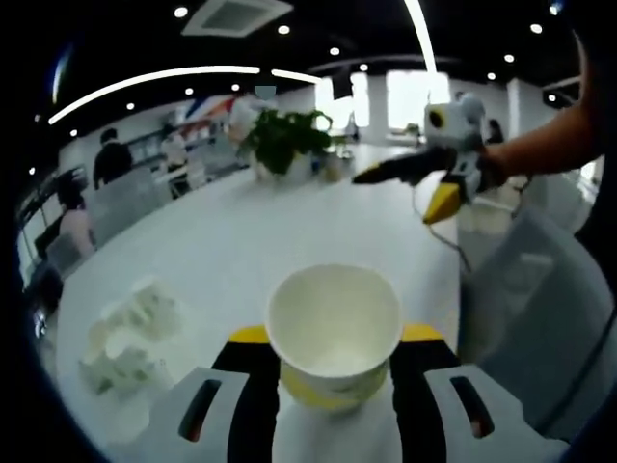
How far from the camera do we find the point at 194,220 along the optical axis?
0.564 metres

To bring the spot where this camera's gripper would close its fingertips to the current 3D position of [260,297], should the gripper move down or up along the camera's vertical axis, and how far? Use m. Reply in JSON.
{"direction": "down", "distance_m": 0.037}

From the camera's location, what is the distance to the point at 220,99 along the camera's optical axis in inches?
156.00

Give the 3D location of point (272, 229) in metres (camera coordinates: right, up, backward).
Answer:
(-0.128, 0.019, -0.459)

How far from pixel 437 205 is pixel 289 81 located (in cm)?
681.9

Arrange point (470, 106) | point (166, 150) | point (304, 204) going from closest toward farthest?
point (470, 106), point (304, 204), point (166, 150)

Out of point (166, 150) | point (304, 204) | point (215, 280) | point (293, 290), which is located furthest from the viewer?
point (166, 150)

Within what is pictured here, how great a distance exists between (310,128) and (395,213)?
417mm

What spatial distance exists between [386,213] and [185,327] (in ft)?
1.543

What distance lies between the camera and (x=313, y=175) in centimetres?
80.3

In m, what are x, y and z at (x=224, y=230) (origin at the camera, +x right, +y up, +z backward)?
(-0.269, 0.019, -0.482)

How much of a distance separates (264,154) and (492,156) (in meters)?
0.690

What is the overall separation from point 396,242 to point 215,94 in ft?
19.442

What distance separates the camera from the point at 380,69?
375.6 centimetres

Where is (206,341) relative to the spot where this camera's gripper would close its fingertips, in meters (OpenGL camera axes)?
(-0.155, -0.085, -0.082)

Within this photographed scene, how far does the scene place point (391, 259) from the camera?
33.0 cm

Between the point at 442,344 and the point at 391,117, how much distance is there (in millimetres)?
5437

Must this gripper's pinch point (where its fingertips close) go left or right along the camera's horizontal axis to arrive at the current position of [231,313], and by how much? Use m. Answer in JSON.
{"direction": "left", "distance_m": 0.133}

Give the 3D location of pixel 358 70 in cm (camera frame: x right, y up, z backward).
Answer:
(77.7, 432.0, -399.7)

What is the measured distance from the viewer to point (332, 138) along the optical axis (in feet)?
2.191

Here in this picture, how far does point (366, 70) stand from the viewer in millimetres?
3915

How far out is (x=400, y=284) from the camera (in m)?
0.279

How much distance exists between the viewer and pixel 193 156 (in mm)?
2015

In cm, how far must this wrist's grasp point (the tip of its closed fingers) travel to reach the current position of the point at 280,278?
20.2

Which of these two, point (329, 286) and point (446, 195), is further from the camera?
point (446, 195)

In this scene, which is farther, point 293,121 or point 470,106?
point 293,121

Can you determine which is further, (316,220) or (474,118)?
(316,220)
